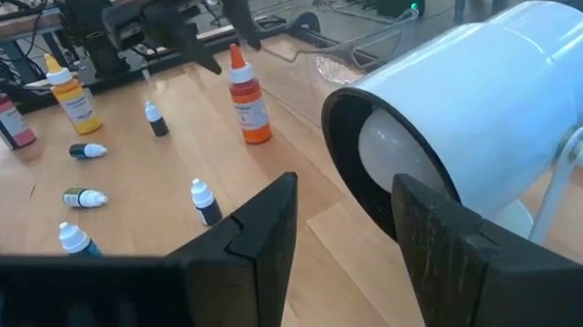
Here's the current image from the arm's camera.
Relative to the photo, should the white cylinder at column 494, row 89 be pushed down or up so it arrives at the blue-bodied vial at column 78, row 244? down
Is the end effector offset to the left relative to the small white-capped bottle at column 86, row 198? no
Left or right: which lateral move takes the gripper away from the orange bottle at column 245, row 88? right
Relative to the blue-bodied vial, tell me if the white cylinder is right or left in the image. right
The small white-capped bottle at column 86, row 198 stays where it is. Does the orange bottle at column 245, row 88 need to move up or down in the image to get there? down
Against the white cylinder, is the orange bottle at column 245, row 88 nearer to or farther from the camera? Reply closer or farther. farther
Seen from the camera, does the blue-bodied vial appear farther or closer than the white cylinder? farther
